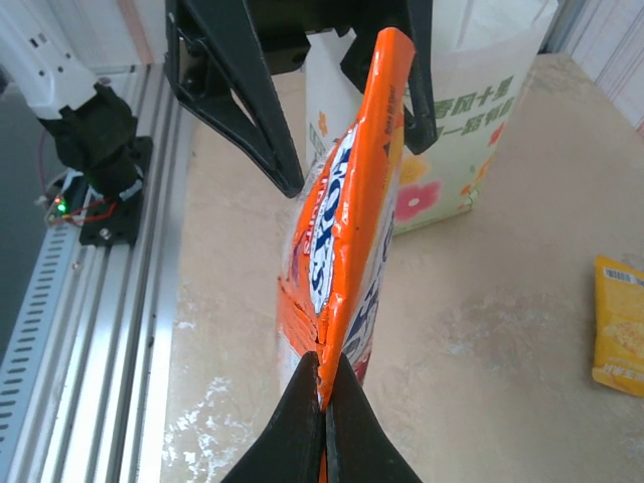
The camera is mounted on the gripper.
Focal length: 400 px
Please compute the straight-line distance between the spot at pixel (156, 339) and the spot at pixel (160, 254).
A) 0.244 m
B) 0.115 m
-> B) 0.115 m
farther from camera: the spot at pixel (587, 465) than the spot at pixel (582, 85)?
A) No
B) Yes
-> A) No
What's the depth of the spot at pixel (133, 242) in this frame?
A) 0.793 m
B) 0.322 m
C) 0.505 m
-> C) 0.505 m
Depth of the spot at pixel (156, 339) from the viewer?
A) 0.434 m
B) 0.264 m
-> A) 0.434 m
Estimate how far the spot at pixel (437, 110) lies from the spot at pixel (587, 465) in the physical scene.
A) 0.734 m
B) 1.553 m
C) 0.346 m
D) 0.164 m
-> C) 0.346 m
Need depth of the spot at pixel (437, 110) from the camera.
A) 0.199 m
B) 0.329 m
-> B) 0.329 m
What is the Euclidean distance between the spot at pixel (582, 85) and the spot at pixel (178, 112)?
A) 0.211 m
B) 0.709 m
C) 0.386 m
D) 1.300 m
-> B) 0.709 m
